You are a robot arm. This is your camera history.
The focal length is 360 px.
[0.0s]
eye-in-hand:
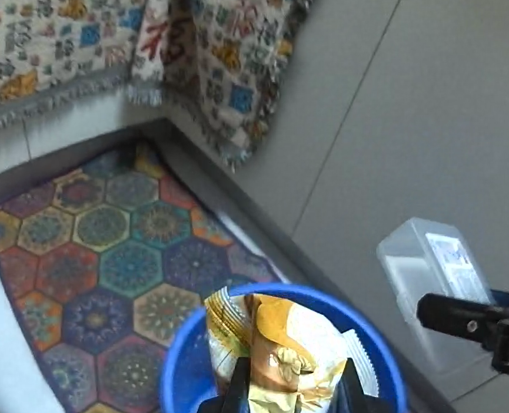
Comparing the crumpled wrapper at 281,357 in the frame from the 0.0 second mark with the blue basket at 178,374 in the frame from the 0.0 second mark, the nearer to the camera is the crumpled wrapper.
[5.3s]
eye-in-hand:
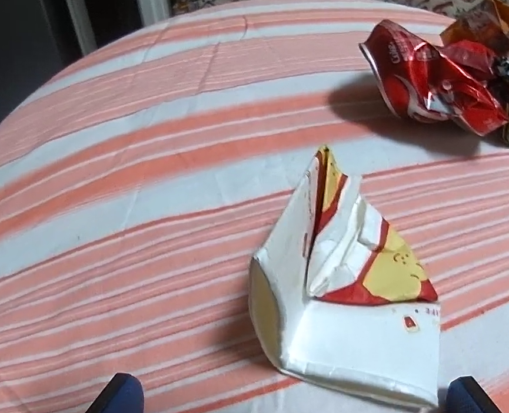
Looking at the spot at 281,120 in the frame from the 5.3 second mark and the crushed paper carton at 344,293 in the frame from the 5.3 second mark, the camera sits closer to the crushed paper carton at 344,293 in the frame from the 5.3 second mark.
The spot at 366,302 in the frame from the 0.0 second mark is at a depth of 57.0 centimetres.
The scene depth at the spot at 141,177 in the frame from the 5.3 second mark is 17.8 centimetres.
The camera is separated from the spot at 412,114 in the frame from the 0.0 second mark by 41.8 centimetres.
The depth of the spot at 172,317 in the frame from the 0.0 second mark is 60.9 centimetres.
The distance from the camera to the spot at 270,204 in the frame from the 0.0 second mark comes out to 68.9 centimetres.
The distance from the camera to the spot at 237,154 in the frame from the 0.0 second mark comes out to 65.1 centimetres.
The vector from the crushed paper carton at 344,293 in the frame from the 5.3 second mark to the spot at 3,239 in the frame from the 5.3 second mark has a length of 17.2 centimetres.
